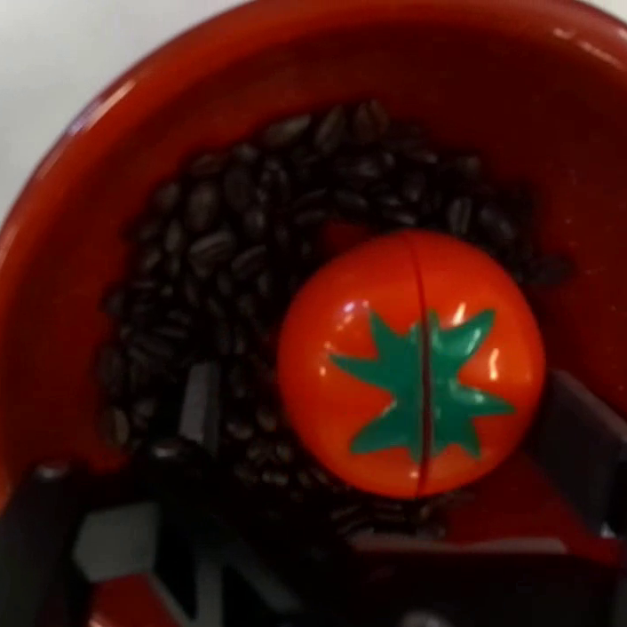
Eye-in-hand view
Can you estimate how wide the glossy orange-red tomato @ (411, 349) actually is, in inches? The glossy orange-red tomato @ (411, 349) measures 2.1 in across.
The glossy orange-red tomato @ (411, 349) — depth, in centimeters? The estimated depth of the glossy orange-red tomato @ (411, 349) from the camera is 12.7 cm.
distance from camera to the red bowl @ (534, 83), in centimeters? In this image, the depth of the red bowl @ (534, 83) is roughly 12.3 cm.
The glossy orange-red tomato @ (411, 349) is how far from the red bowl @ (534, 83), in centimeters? The red bowl @ (534, 83) and the glossy orange-red tomato @ (411, 349) sit about 5.5 cm from each other.
